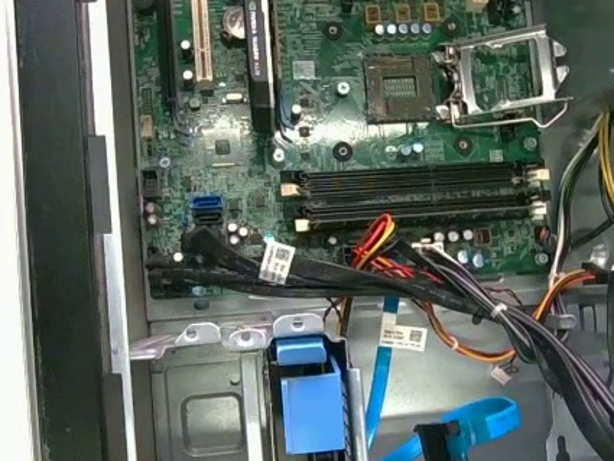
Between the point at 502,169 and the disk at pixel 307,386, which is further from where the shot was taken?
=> The point at 502,169
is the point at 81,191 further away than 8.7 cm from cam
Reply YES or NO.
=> YES
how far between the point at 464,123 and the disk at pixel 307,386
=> 22.4 cm
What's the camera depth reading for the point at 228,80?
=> 34.7 cm
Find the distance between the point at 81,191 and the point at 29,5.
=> 6.1 cm
